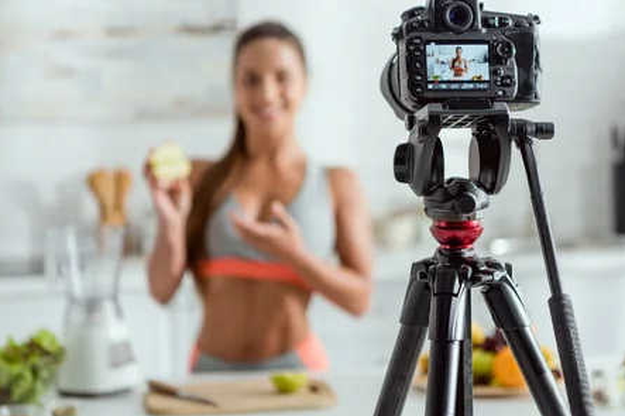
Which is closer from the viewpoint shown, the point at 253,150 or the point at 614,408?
the point at 614,408

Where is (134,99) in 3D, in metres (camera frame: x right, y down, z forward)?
(-0.57, -0.35, 3.78)

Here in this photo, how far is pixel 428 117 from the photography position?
48.1 inches

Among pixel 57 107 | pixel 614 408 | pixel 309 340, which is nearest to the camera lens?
pixel 614 408

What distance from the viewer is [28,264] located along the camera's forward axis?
3644 millimetres

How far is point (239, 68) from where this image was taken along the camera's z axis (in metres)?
2.59

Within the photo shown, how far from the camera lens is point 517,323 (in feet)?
4.21

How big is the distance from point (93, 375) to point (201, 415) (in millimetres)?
224

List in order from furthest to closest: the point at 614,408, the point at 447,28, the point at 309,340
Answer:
the point at 309,340 > the point at 614,408 > the point at 447,28

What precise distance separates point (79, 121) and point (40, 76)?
0.19 meters

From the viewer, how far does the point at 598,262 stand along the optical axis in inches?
136

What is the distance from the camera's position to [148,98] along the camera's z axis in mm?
3781

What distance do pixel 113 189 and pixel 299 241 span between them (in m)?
1.50

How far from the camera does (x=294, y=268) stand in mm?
2448

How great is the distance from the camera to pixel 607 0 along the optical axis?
12.9 feet

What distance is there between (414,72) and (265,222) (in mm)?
1414

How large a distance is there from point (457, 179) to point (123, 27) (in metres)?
2.66

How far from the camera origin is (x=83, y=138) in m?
3.78

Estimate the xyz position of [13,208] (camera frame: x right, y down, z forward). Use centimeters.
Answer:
(-95, 0, 377)

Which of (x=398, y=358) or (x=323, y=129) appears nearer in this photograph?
(x=398, y=358)

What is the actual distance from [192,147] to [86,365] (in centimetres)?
182

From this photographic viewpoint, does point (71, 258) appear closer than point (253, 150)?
Yes

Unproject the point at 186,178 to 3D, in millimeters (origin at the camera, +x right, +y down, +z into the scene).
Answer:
(-278, -66, 2618)
